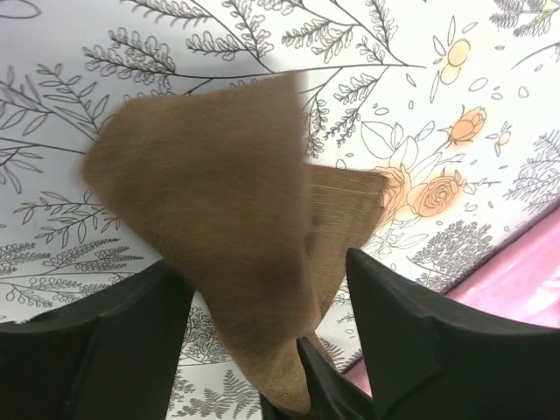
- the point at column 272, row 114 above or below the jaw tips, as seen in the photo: above
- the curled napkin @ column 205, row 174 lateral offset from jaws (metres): 0.021 to the left
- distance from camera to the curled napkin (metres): 0.113
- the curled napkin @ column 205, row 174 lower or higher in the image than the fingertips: higher
